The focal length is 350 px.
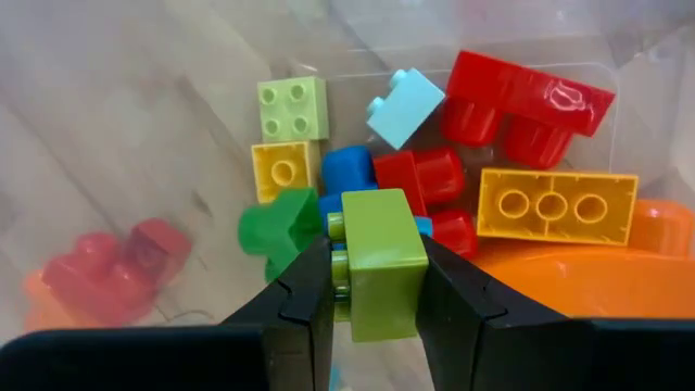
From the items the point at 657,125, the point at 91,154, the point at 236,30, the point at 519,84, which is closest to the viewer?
the point at 519,84

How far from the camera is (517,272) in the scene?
0.162 metres

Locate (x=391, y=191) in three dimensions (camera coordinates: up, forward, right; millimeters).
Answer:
(1, 108, 14)

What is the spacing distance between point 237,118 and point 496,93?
14.5 cm

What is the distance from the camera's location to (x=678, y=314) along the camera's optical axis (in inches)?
5.86

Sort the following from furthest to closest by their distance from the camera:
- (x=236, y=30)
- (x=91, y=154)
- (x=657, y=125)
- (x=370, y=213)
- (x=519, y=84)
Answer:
(x=91, y=154) > (x=236, y=30) > (x=657, y=125) > (x=519, y=84) > (x=370, y=213)

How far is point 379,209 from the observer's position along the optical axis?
10.0 cm

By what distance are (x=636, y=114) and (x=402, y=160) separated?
0.380 ft

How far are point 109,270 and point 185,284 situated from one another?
1.93 inches

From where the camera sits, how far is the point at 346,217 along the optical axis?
9.7 centimetres

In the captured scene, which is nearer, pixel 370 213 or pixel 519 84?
pixel 370 213

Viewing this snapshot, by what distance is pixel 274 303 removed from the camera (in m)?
0.065

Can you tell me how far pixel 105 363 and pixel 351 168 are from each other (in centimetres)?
14.4

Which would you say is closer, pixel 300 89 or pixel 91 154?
pixel 300 89

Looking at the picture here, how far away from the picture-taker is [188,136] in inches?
8.82

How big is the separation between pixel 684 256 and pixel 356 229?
0.495 feet

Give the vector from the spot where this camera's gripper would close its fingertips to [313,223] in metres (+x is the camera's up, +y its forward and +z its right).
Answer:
(0.005, 0.067, -0.026)

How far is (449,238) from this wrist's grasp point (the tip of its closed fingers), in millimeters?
72

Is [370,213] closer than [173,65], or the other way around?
[370,213]

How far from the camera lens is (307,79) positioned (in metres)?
0.178

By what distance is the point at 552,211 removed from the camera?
0.162 meters

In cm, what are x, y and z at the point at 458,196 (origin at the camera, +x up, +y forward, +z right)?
(0.0, 18.4, 5.9)

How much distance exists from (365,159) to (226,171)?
97 mm

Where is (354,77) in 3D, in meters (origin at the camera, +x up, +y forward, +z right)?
(0.065, 0.195, 0.005)

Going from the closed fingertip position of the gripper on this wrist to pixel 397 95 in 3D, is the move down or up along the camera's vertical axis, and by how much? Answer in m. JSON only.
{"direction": "up", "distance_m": 0.064}

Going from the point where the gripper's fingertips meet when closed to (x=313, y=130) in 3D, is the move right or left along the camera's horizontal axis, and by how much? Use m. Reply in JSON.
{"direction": "left", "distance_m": 0.027}

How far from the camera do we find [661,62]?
162mm
